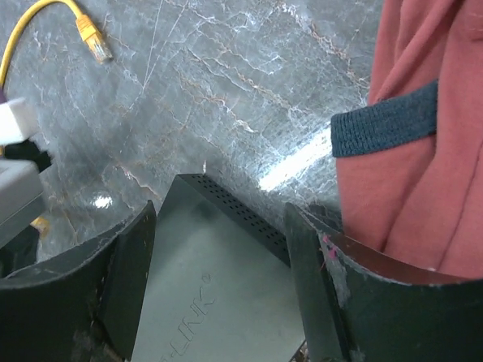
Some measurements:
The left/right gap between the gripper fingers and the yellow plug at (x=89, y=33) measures 10 centimeters to the left.
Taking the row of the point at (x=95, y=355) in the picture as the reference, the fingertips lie above it.
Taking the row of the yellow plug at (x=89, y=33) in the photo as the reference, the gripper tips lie below it.
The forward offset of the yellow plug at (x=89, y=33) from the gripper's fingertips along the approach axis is 16 centimeters.
